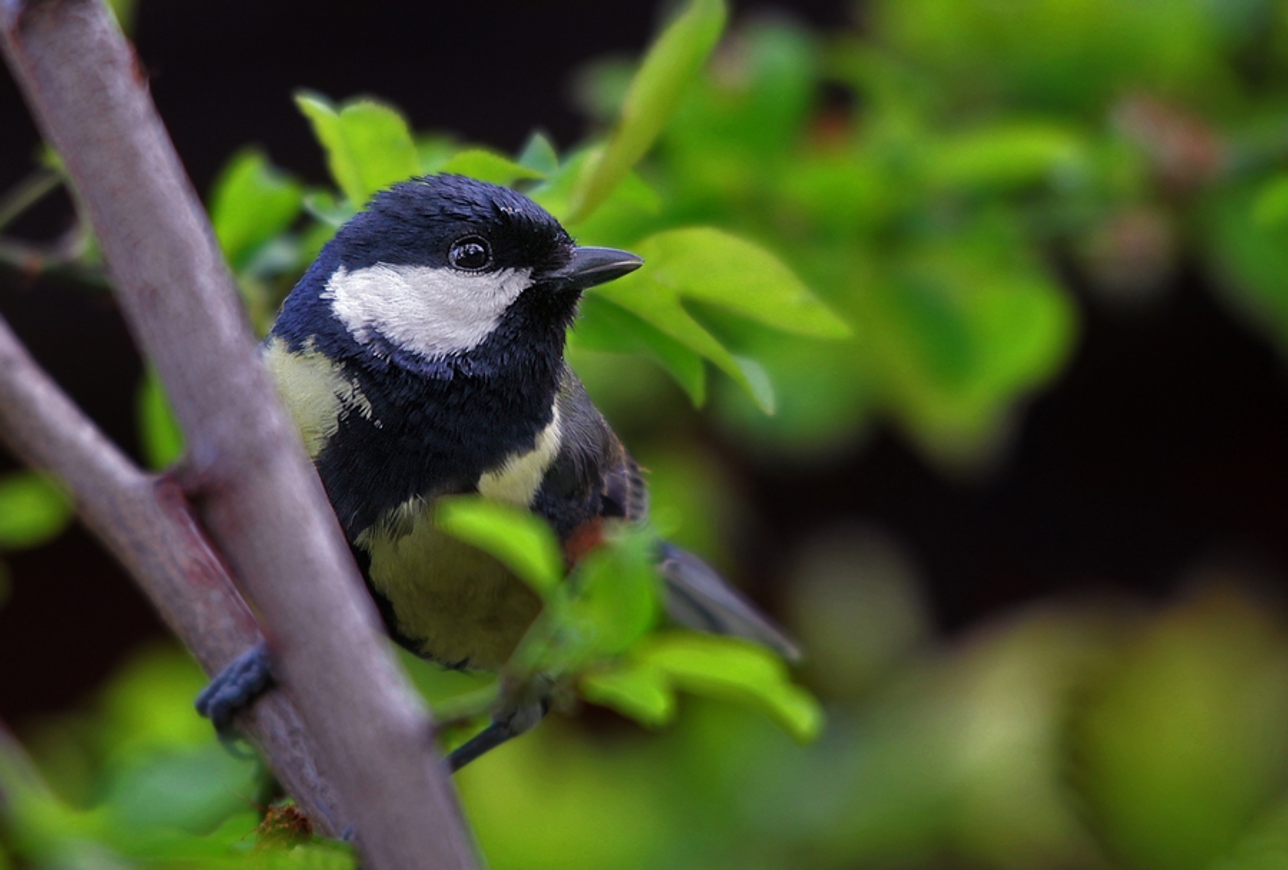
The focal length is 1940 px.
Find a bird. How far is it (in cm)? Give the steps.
Pixel: (460, 419)
Opposite edges: (404, 183), (524, 729)
Size in pixels = sqrt((524 - 404)^2 + (729 - 183)^2) = 559 px
Physical size ≈ 5.6 cm
Depth = focal length * physical size / size in pixels = 1940 * 5.6 / 559 = 19.4 cm
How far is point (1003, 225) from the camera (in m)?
0.257
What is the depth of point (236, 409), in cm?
13.1
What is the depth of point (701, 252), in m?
0.176
